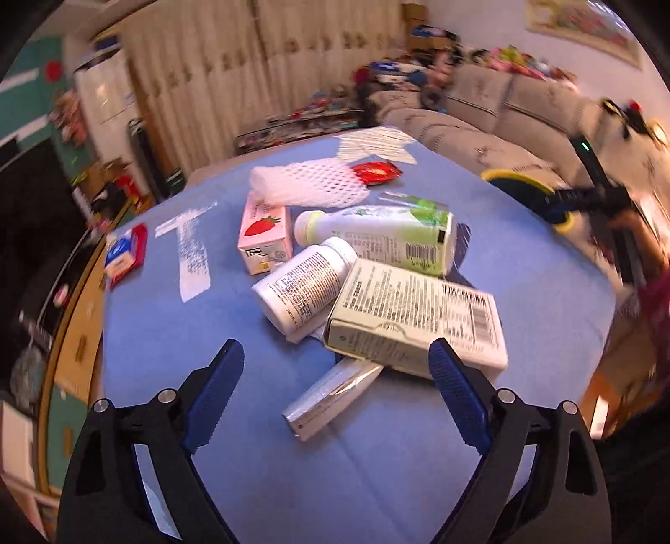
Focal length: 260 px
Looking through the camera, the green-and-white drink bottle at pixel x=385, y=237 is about 7.9 in away.
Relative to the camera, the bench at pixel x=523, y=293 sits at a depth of 8.5 in.
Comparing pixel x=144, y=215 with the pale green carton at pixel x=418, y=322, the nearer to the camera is the pale green carton at pixel x=418, y=322.
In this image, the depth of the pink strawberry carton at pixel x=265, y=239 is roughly 9.6 in.
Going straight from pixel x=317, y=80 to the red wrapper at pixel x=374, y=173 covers 108.8 in.
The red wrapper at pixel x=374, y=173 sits 14.6 in from the camera.
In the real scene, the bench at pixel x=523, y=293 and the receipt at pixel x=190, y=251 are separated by 16.1 in, point to point.
